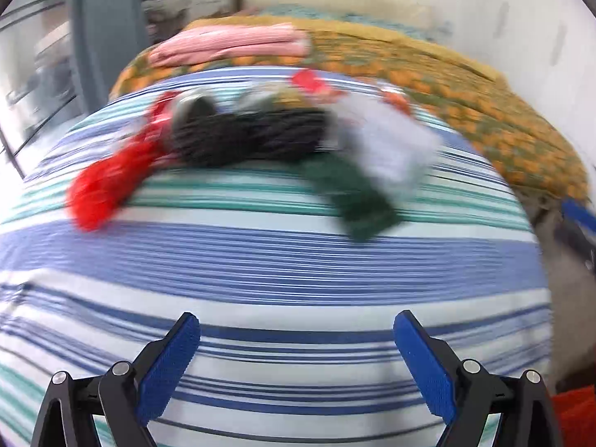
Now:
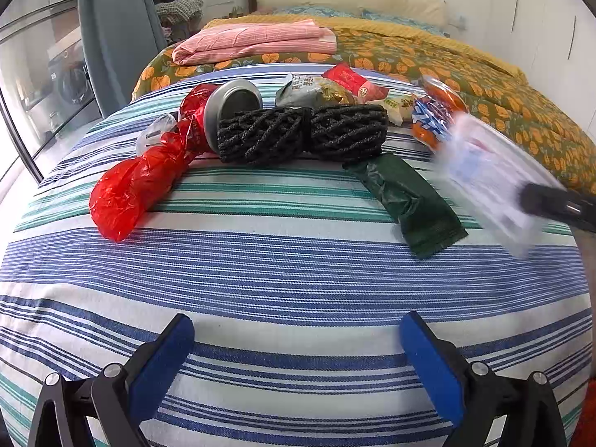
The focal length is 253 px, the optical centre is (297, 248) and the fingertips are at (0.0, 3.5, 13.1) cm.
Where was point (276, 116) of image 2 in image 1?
[226, 121]
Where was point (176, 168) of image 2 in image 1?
[142, 168]
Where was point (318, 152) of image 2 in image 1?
[265, 153]
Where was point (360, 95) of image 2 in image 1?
[317, 98]
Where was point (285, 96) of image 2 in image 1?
[243, 101]
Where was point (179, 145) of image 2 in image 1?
[146, 147]
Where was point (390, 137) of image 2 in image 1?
[336, 137]
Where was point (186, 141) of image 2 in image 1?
[152, 143]
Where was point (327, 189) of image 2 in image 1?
[274, 186]
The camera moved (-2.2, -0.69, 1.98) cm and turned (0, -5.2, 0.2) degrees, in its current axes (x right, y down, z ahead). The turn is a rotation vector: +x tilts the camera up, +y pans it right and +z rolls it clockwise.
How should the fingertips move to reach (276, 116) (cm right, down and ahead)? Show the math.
Match in image 1: (226, 121)
Lens distortion: too large to triangulate
Estimated depth: about 15.4 cm
Right of the camera: about -1.4 cm
Down from the camera: about -8.9 cm
From the fingertips = (right, down, depth) - fingertips = (-1.4, -8.9, 15.4) - (0.0, 3.5, 13.1) = (-1.4, -12.4, 2.3) cm
Between the fingers? no
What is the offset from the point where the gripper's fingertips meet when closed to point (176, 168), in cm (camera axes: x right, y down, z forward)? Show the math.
Match in image 1: (142, 168)
Lens distortion: too large to triangulate
Estimated depth: about 15.9 cm
Right of the camera: about -8.6 cm
Down from the camera: about -5.7 cm
From the fingertips = (right, down, depth) - fingertips = (-8.6, -5.7, 15.9) - (0.0, 3.5, 13.1) = (-8.6, -9.2, 2.8) cm
Between the fingers? no
